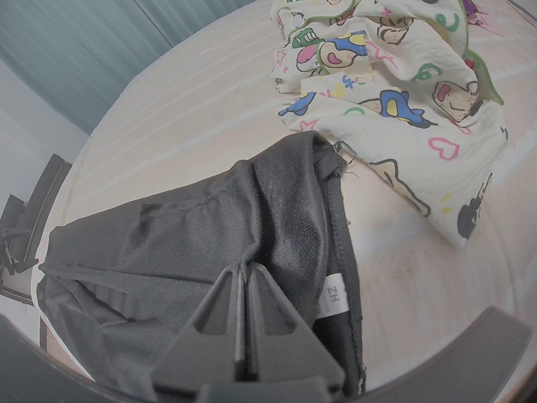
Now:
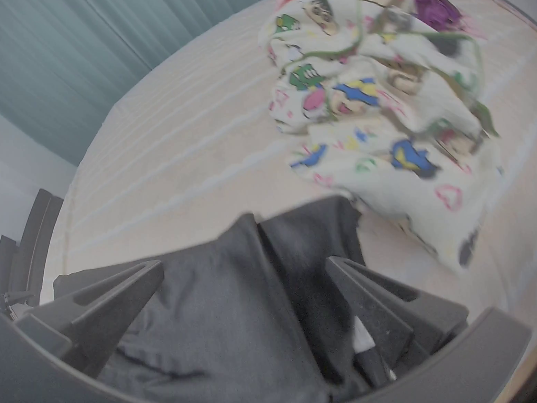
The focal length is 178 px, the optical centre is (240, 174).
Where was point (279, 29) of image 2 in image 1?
[289, 1]
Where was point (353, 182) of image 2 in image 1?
[336, 125]
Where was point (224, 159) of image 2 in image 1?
[222, 115]
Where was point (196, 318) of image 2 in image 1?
[165, 256]
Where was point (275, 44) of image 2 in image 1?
[282, 14]
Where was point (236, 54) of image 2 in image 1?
[253, 31]
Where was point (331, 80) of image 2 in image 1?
[327, 39]
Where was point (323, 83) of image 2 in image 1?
[319, 42]
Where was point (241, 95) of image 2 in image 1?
[249, 64]
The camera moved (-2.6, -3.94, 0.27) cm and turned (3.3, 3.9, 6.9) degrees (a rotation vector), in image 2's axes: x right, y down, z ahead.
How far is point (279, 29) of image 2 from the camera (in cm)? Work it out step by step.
Match in image 1: (289, 1)
Lens distortion: too large to triangulate
Depth ≈ 19.4 cm
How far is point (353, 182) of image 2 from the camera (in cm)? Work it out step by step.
Match in image 1: (336, 125)
Lens distortion: too large to triangulate
Depth ≈ 11.2 cm
